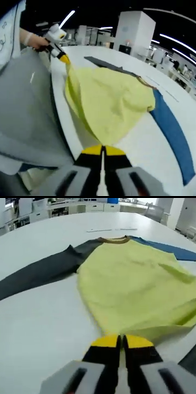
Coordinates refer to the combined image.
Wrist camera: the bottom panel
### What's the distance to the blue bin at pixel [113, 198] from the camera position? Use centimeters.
185.7 centimeters

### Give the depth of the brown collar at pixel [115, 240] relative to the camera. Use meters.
0.393 meters

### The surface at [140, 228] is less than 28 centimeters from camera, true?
No

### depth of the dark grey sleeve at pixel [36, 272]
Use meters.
0.279 meters

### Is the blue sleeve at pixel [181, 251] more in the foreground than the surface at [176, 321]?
No

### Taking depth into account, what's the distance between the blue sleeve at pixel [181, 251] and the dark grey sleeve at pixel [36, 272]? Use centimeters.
58.6 centimeters

